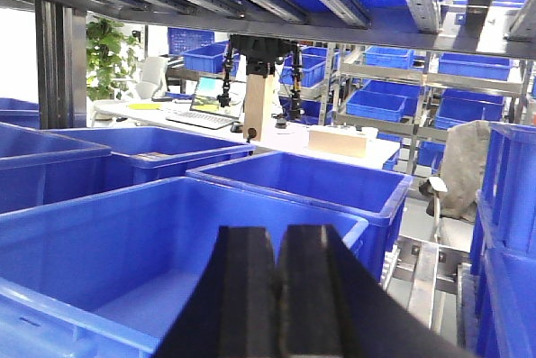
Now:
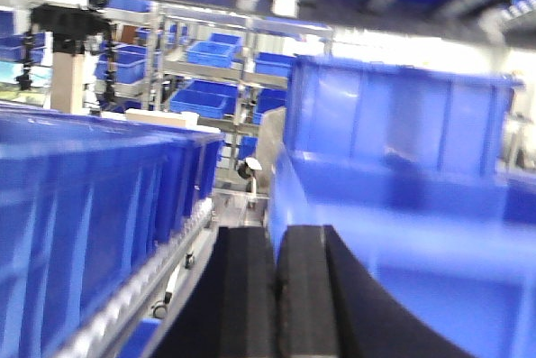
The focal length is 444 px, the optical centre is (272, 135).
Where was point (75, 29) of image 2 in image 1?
[266, 52]
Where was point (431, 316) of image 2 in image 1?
out of view
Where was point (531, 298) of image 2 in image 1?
out of view
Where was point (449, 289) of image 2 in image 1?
out of view
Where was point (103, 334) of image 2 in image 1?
out of view
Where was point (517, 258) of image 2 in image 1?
out of view
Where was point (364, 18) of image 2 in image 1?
out of view
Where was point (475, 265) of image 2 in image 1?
out of view
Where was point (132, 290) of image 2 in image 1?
out of view
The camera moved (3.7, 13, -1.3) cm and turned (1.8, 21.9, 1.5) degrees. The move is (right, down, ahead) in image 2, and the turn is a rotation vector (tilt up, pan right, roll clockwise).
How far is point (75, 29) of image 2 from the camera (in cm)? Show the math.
Same point in image 1: (266, 52)
Lens distortion: small
Corrected for the turn = (266, 52) rotated by (-1.8, -21.9, -1.5) degrees = (85, 63)
Shift in y = 63 - 29 = 34 px
Pixels from centre = 63 - 135 = -72 px
Depth = (focal length * move down - pixels from centre * move ahead) / shift = (444 * 13 - (-72) * (-1.3)) / 34 = (5772 - 93.6) / 34 = 5678.4 / 34 = 167.0 cm
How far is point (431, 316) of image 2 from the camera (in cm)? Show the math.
Same point in image 1: out of view, so can't triangulate
Depth by eye ~ 24.4 cm
